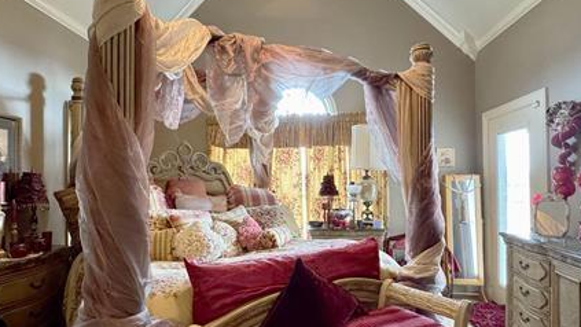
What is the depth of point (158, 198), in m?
3.170
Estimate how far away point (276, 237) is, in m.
2.927
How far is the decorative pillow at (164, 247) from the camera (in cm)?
251.2
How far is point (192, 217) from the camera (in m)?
2.783
